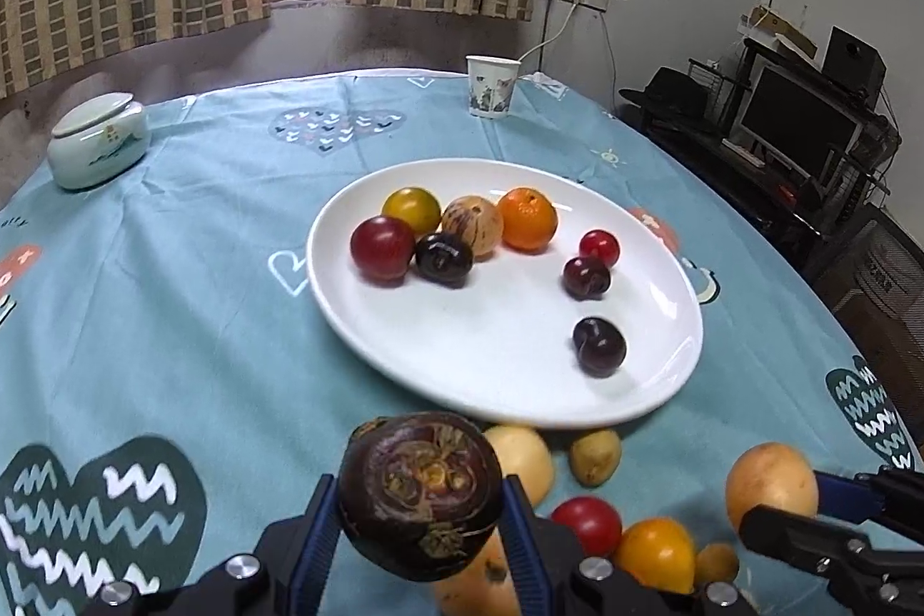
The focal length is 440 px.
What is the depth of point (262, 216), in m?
0.32
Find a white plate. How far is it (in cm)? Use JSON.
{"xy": [473, 361], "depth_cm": 23.7}
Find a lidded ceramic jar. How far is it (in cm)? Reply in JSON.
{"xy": [96, 142], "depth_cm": 33.0}
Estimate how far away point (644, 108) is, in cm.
103.8
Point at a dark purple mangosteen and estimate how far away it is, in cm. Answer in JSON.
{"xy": [420, 494], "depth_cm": 10.3}
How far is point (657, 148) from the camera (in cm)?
47.8
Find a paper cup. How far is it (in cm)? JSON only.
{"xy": [494, 86], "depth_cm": 47.4}
